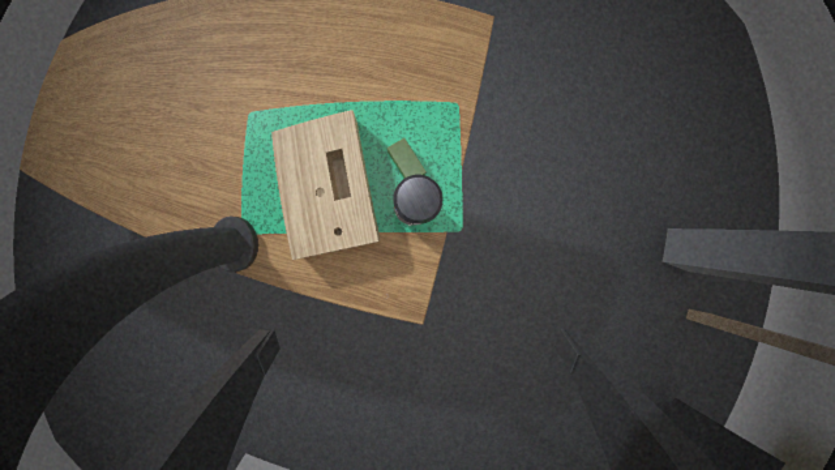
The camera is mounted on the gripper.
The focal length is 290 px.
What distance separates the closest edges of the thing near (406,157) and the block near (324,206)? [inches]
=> 1.5 in.
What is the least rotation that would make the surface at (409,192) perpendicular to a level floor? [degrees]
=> 90°.
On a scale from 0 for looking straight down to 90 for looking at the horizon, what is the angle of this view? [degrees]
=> 4°.
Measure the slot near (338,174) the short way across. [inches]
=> 1.0 in.
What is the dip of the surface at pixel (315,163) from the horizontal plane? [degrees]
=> 0°.
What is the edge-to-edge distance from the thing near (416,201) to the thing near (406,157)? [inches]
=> 0.3 in.
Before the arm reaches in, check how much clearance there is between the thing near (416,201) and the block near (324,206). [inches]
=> 1.2 in.
